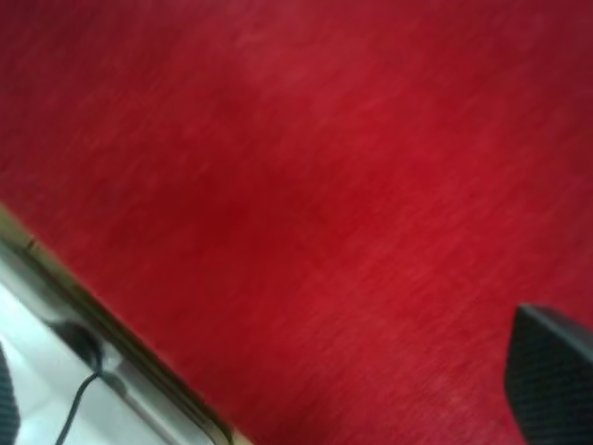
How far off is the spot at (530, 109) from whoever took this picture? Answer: About 36.5 cm.
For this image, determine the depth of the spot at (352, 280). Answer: About 34.3 cm.
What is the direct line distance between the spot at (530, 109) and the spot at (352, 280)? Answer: About 15.3 cm.
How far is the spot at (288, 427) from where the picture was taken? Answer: About 32.4 cm.
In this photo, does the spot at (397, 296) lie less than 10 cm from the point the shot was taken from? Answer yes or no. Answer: No.
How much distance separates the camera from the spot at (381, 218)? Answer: About 35.1 cm.
